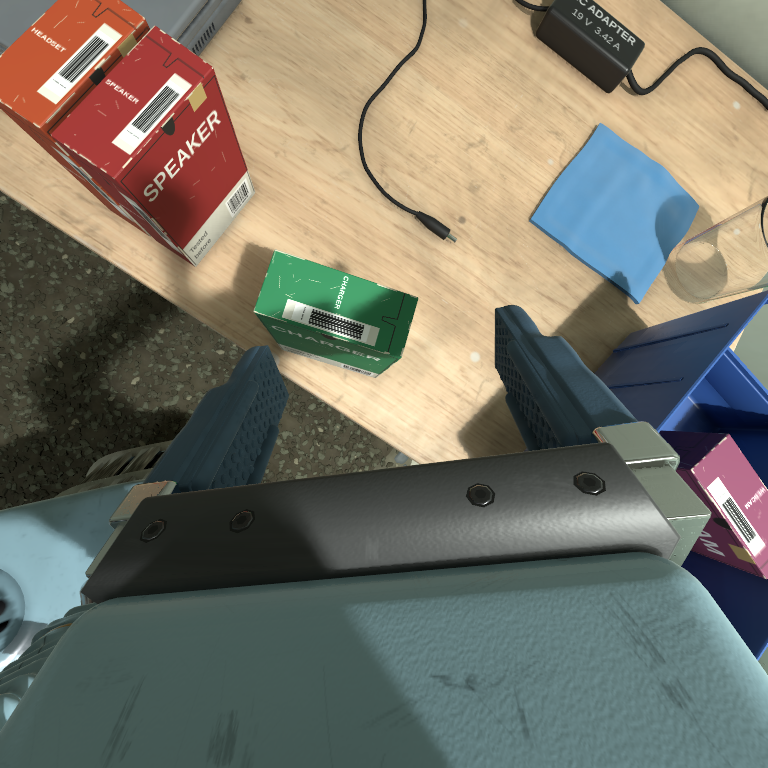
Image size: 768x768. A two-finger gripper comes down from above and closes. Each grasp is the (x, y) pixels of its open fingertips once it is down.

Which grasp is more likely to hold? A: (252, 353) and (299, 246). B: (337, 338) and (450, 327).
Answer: A

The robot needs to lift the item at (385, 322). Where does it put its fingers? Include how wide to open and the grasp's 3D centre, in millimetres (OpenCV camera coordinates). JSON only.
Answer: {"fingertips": [[313, 378], [361, 261]], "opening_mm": 88, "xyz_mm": [-31, -44, 236]}

